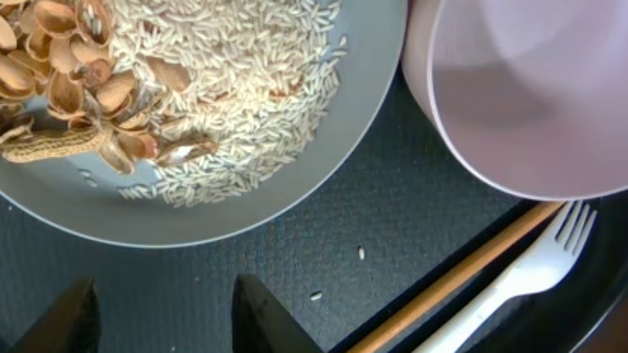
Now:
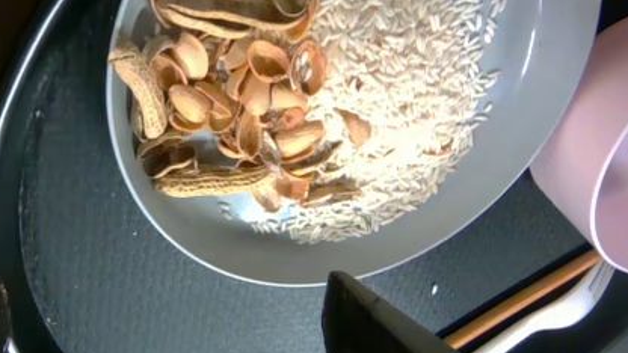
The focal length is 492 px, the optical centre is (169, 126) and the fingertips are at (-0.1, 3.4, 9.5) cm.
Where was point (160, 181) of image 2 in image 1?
[0, 148]
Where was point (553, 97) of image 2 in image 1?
[391, 16]
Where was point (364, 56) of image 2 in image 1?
out of view
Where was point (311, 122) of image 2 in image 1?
[122, 73]
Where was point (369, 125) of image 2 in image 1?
[182, 69]
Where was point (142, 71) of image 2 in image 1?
out of view
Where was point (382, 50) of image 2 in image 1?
out of view
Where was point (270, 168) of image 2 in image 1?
[95, 123]
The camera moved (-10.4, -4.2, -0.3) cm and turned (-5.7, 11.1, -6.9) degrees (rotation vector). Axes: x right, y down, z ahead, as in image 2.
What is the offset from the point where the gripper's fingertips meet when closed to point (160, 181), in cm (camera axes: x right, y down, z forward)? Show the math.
Match in image 1: (0, 148)
Lens distortion: small
Corrected for the turn = (0, 148) rotated by (5.7, -11.1, 6.9) degrees = (-115, 70)
Shift in x = -115 - 160 = -275 px
Pixels from centre = -115 - 169 = -284 px
Depth = (focal length · move right - pixels from centre · move ahead) / shift = (492 · (-10.4) - (-284) · (-0.3)) / (-275) = (-5116.8 - 85.2) / (-275) = -5202 / (-275) = 18.9 cm
Right of the camera = (x - centre x) · depth / focal length = (160 - 169) · 18.9 / 492 = -0.3 cm
Down from the camera = (y - centre y) · depth / focal length = (181 - 126) · 18.9 / 492 = 2.1 cm
From the fingertips = (right, down, depth) - fingertips = (-0.3, 2.1, 18.9) - (-0.1, 3.4, 9.5) = (-0.2, -1.3, 9.4) cm
Between the fingers? no
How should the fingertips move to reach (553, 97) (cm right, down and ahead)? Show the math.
Match in image 1: (391, 16)
Lens distortion: small
Corrected for the turn = (391, 16) rotated by (5.7, -11.1, 6.9) degrees = (302, -6)
Shift in x = 302 - 553 = -251 px
Pixels from centre = 302 - 169 = 133 px
Depth = (focal length · move right - pixels from centre · move ahead) / shift = (492 · (-10.4) - 133 · (-0.3)) / (-251) = (-5116.8 - (-39.9)) / (-251) = -5076.9 / (-251) = 20.2 cm
Right of the camera ≈ 16.0 cm
Down from the camera ≈ -1.2 cm
From the fingertips = (right, down, depth) - fingertips = (16.0, -1.2, 20.2) - (-0.1, 3.4, 9.5) = (16.1, -4.6, 10.7) cm
Between the fingers? no
